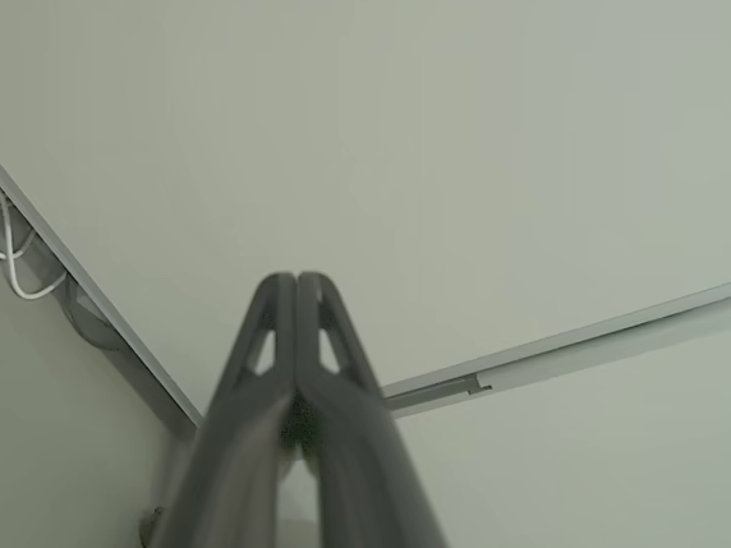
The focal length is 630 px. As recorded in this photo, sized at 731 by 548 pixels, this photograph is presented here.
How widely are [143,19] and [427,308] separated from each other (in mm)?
496

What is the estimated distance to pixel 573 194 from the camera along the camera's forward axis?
29.84 inches

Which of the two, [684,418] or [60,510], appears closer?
[60,510]

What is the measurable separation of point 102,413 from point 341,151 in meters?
0.497

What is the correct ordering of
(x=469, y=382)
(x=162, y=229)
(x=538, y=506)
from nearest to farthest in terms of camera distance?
(x=162, y=229), (x=469, y=382), (x=538, y=506)

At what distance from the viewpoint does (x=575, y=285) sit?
0.838m

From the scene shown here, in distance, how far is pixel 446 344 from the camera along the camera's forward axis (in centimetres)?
89.0

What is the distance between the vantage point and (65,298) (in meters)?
0.851

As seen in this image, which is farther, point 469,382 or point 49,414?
point 469,382

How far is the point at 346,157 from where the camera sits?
0.719 metres

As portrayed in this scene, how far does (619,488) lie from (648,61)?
0.711m

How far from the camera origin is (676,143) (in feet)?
2.379

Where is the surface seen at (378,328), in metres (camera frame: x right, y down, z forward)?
(0.019, 0.075, 0.867)

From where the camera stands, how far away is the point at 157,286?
0.813 m

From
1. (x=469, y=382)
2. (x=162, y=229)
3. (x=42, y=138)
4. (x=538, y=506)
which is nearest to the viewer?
(x=42, y=138)

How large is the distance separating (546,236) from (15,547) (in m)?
0.702

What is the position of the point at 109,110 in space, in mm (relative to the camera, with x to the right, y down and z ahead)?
(-285, -183, 671)

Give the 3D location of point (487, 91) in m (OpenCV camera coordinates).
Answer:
(0.132, -0.198, 0.682)

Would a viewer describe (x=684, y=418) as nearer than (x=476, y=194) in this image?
No

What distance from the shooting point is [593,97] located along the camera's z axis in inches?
27.18

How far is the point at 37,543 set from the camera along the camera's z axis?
0.675 metres

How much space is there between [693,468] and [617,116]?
0.636m

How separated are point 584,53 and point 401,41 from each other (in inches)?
7.53
